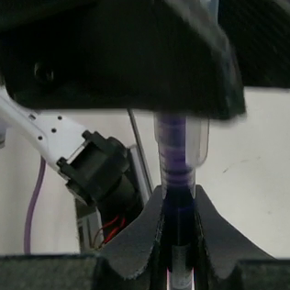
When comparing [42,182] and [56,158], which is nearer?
[56,158]

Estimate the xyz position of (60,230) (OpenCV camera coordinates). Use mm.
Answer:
(-133, 136, 596)

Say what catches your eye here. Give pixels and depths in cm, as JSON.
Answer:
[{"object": "pen", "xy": [171, 146], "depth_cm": 10.1}]

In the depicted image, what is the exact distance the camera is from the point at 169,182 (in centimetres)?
11.0

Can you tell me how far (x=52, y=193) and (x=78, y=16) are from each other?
0.596 metres

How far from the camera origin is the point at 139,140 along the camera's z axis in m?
0.648

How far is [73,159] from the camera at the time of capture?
1.515 feet

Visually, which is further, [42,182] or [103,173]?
[42,182]

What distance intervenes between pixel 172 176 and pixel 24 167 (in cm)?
65.8

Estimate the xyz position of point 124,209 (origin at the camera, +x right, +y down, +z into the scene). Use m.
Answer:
(-0.029, 0.096, 0.547)

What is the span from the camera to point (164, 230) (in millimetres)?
98

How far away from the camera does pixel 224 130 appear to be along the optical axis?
596 mm

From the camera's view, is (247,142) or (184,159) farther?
(247,142)

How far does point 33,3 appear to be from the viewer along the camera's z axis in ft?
0.318

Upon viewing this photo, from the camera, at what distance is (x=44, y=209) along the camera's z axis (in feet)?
2.088

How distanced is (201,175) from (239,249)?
0.481m

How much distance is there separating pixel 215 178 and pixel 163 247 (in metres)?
0.473

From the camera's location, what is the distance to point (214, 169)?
0.557 m
